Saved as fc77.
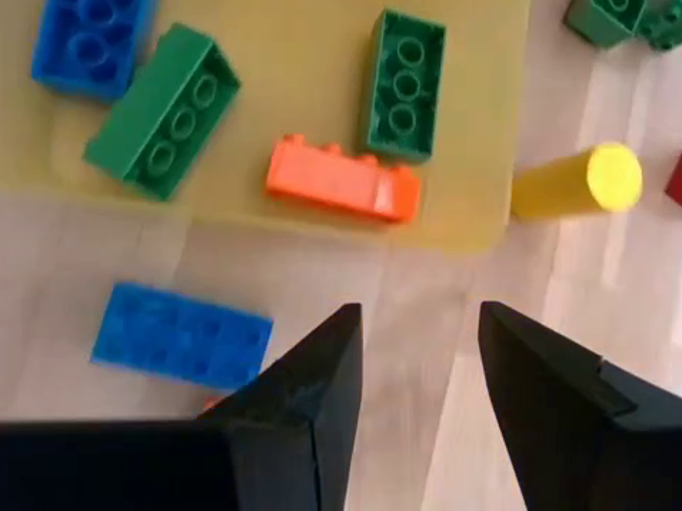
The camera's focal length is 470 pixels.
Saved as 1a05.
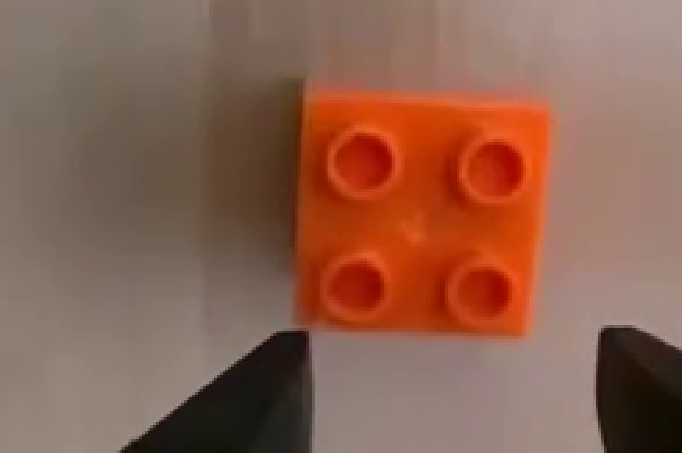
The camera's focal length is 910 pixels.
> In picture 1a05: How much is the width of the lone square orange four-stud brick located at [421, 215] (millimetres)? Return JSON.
{"estimate_mm": 31}
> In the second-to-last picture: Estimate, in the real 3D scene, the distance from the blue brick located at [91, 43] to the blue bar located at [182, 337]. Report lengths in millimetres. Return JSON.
{"estimate_mm": 119}
